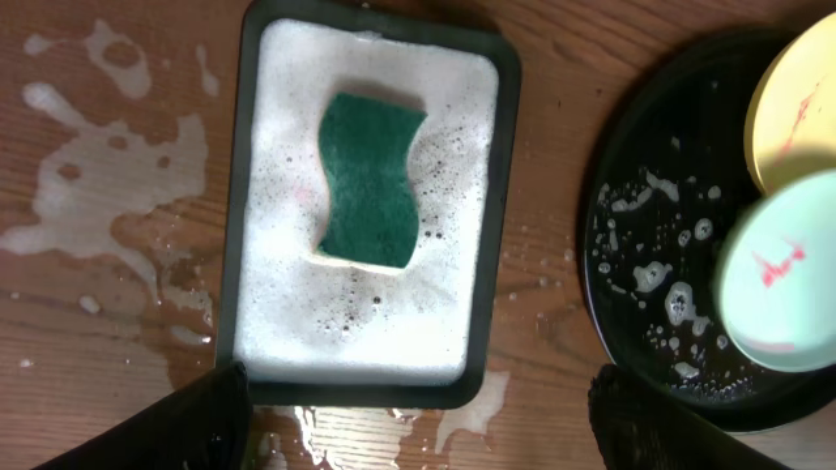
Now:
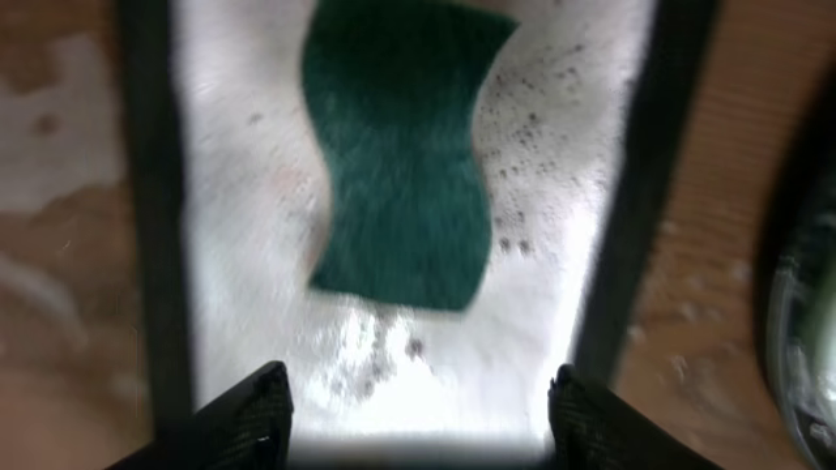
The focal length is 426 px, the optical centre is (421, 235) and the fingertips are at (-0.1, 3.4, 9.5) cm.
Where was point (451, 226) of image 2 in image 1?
[397, 216]
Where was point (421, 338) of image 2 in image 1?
[379, 295]
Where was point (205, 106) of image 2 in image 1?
[262, 152]
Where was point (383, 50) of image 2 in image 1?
[360, 126]
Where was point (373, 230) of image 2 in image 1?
[354, 218]
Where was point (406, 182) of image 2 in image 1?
[372, 191]
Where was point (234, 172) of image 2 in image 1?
[273, 190]
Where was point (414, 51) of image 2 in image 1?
[376, 127]
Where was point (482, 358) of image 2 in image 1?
[417, 309]
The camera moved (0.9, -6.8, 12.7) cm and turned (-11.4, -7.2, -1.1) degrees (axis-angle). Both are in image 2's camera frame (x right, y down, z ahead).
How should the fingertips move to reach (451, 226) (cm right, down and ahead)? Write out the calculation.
Same point in image 1: (397, 216)
Lens distortion: small
Without the rotation = (397, 216) rotated by (11.4, 7.2, 1.1) degrees = (452, 129)
Disparity in y = 129 - 226 = -97 px
Pixels from centre = 129 - 235 = -106 px
Depth = (focal length * move down - pixels from centre * move ahead) / disparity = (426 * (-6.8) - (-106) * 12.7) / (-97) = (-2896.8 - (-1346.2)) / (-97) = -1550.6 / (-97) = 16.0 cm
Right of the camera = (x - centre x) * depth / focal length = (451 - 421) * 16.0 / 426 = 1.1 cm
Down from the camera = (y - centre y) * depth / focal length = (226 - 235) * 16.0 / 426 = -0.3 cm
Offset = (right, down, depth) - fingertips = (1.1, -0.3, 16.0) - (-0.1, 3.4, 9.5) = (1.2, -3.7, 6.5) cm
Between the fingers? no
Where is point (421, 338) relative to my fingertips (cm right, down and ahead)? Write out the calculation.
Same point in image 1: (379, 295)
Lens distortion: small
Without the rotation = (379, 295) rotated by (11.4, 7.2, 1.1) degrees = (433, 209)
Disparity in y = 209 - 338 = -129 px
Pixels from centre = 209 - 235 = -26 px
Depth = (focal length * move down - pixels from centre * move ahead) / disparity = (426 * (-6.8) - (-26) * 12.7) / (-129) = (-2896.8 - (-330.2)) / (-129) = -2566.6 / (-129) = 19.9 cm
Right of the camera = (x - centre x) * depth / focal length = (421 - 421) * 19.9 / 426 = 0.0 cm
Down from the camera = (y - centre y) * depth / focal length = (338 - 235) * 19.9 / 426 = 4.8 cm
Offset = (right, down, depth) - fingertips = (0.0, 4.8, 19.9) - (-0.1, 3.4, 9.5) = (0.1, 1.4, 10.4) cm
Between the fingers? no
